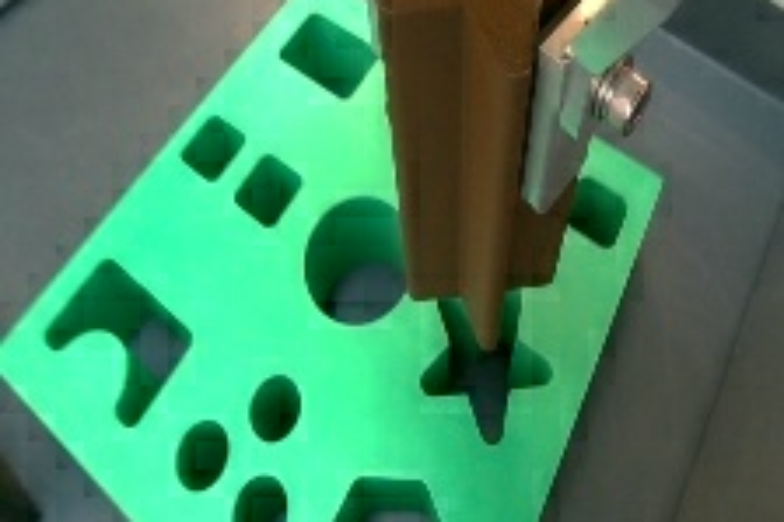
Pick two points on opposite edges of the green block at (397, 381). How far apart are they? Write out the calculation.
Actual span ≈ 23.1 cm
Edges: (112, 214), (556, 475)
Apparent span = √((556 − 112)² + (475 − 214)²) = 515 px
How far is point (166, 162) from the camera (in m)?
0.29
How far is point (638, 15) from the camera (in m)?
0.10
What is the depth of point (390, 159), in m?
0.29
